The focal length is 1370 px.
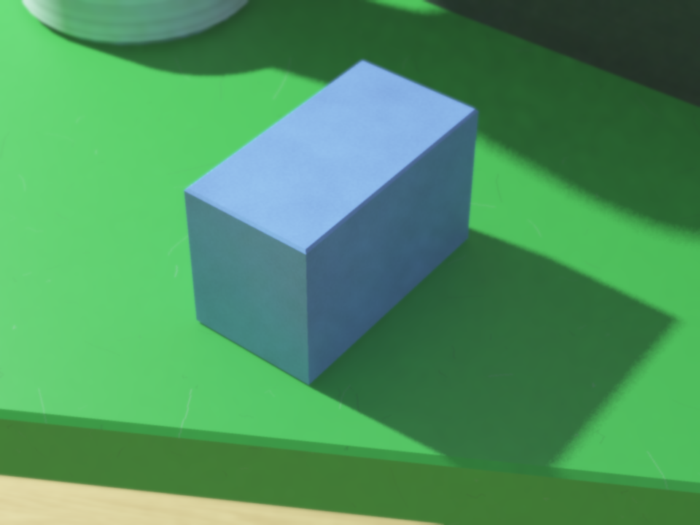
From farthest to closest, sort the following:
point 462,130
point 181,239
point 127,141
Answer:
point 127,141 → point 181,239 → point 462,130

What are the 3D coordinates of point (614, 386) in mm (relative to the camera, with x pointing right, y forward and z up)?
(76, 397, -36)

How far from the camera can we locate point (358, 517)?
44.05 inches

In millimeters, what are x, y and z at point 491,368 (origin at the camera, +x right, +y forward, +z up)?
(41, 402, -31)

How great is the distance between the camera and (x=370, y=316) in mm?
409

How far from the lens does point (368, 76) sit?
1.384ft

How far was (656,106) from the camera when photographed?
50.0cm

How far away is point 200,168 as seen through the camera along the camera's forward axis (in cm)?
47.1

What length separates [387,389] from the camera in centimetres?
39.5

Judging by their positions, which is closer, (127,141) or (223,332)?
(223,332)

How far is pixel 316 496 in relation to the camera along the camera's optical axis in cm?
39.3

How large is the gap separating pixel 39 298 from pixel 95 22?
0.460ft

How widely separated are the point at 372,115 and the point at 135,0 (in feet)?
0.480

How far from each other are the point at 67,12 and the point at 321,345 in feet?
0.662

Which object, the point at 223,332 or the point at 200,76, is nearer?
the point at 223,332

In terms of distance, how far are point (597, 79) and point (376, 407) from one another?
185 millimetres

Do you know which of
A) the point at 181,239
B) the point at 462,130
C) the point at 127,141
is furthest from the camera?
the point at 127,141

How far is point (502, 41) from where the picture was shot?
0.532 meters

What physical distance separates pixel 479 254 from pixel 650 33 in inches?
4.69

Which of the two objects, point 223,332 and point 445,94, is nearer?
point 223,332

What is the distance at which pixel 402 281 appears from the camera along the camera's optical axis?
1.370 ft

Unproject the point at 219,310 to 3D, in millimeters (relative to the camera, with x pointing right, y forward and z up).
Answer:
(-39, 404, -14)

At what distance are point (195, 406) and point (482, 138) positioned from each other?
0.157 meters
